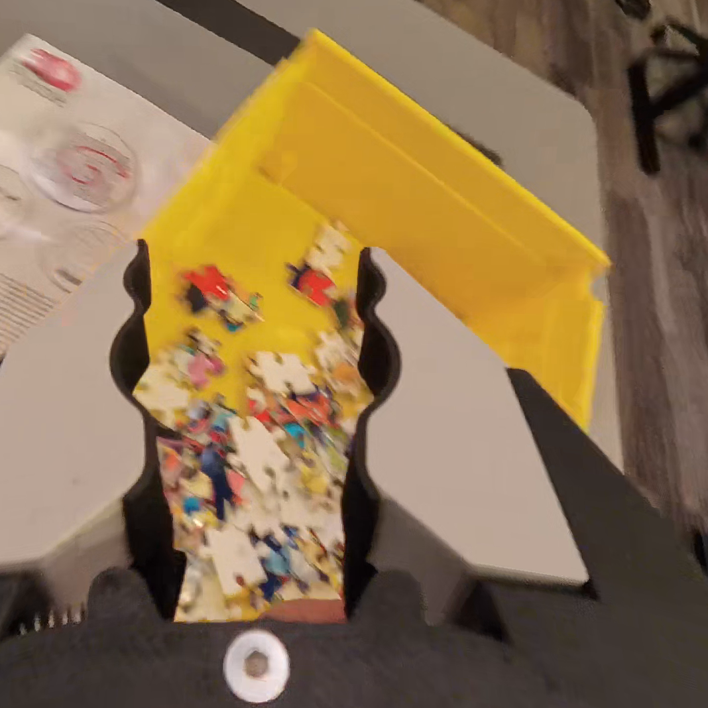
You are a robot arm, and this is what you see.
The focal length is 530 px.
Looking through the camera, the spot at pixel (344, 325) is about 346 mm away.
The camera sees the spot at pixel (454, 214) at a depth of 340 mm.
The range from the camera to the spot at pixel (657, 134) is 2306 mm.
